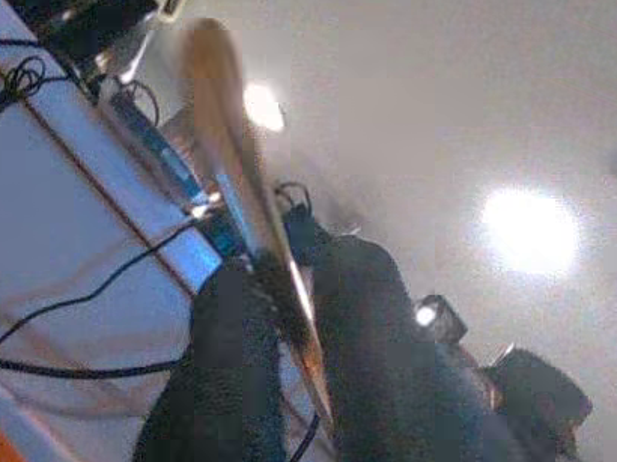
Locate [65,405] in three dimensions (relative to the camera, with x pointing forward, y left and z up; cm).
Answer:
(47.5, 20.0, -14.4)

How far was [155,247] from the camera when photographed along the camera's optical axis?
0.488 m

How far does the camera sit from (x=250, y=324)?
0.278 ft

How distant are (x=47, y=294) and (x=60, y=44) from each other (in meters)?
0.212

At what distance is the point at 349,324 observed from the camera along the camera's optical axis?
0.262 ft

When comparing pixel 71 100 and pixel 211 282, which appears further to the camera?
pixel 71 100

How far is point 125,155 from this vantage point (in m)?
0.475

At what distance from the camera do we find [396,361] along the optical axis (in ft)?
0.234

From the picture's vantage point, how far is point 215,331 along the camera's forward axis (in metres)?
0.082

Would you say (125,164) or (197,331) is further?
(125,164)

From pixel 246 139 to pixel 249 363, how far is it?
0.103 feet

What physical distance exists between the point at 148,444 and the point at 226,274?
35 millimetres

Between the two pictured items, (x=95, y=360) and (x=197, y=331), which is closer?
(x=197, y=331)

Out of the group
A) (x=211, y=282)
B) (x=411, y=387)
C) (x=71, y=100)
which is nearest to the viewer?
(x=411, y=387)

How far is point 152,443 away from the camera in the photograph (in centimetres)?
6.6

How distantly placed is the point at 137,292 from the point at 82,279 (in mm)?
46

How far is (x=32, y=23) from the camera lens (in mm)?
507

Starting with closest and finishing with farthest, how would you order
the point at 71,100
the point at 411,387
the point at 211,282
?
the point at 411,387, the point at 211,282, the point at 71,100

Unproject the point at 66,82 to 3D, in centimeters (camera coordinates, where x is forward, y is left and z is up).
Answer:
(45.9, 19.0, 11.6)

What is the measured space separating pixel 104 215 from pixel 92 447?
7.67 inches

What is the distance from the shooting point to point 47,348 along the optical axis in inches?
18.25

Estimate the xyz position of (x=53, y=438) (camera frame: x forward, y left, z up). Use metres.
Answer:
(0.473, 0.210, -0.171)

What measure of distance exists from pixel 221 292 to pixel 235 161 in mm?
20
